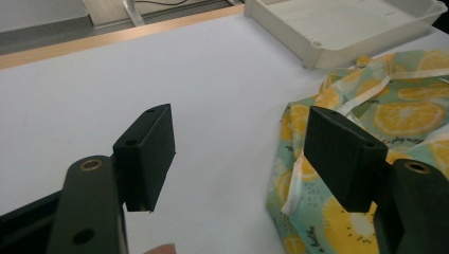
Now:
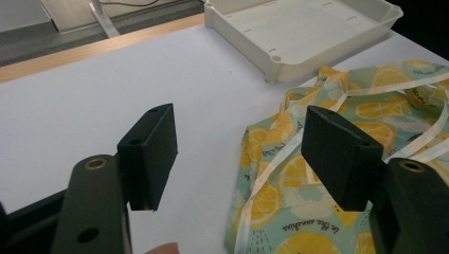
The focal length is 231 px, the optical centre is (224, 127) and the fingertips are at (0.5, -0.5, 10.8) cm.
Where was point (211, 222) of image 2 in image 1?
[253, 186]
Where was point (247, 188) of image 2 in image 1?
[289, 157]
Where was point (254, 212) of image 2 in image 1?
[304, 168]
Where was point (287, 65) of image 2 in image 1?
[327, 50]
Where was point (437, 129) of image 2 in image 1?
out of view
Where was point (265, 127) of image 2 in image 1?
[305, 104]
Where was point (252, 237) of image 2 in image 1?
[304, 188]
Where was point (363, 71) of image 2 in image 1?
[410, 54]
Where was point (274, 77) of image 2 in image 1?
[312, 63]
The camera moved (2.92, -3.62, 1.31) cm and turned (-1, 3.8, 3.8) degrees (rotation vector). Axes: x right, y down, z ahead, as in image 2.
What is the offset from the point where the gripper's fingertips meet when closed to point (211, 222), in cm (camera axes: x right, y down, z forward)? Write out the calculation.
In image 1: (253, 186)
Lens distortion: small
Corrected for the turn = (253, 186) rotated by (1, -3.8, -3.8) degrees = (241, 180)
Parallax in y = 180 − 222 = -42 px
Pixels from centre = 180 − 127 = 53 px
Depth = (focal length × move down − pixels from centre × move ahead) ÷ parallax = (231 × (-3.62) − 53 × 1.31) ÷ (-42) = (-836.22 − 69.43) ÷ (-42) = -905.65 ÷ (-42) = 21.6 cm
Right of the camera ≈ -1.2 cm
Down from the camera ≈ 9.0 cm
From the fingertips = (right, down, depth) − fingertips = (-1.2, 9.0, 21.6) − (0.5, -0.5, 10.8) = (-1.7, 9.5, 10.8) cm
Between the fingers? no
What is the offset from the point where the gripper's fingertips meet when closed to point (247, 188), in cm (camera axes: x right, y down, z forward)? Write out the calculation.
In image 1: (289, 157)
Lens distortion: small
Corrected for the turn = (289, 157) rotated by (1, -3.8, -3.8) degrees = (274, 149)
Parallax in y = 149 − 188 = -39 px
Pixels from centre = 149 − 127 = 22 px
Depth = (focal length × move down − pixels from centre × move ahead) ÷ parallax = (231 × (-3.62) − 22 × 1.31) ÷ (-39) = (-836.22 − 28.82) ÷ (-39) = -865.04 ÷ (-39) = 22.2 cm
Right of the camera = (x − centre x) × depth ÷ focal length = (247 − 224) × 22.2 ÷ 231 = 2.2 cm
Down from the camera = (y − centre y) × depth ÷ focal length = (188 − 127) × 22.2 ÷ 231 = 5.9 cm
From the fingertips = (right, down, depth) − fingertips = (2.2, 5.9, 22.2) − (0.5, -0.5, 10.8) = (1.7, 6.4, 11.4) cm
Between the fingers? no
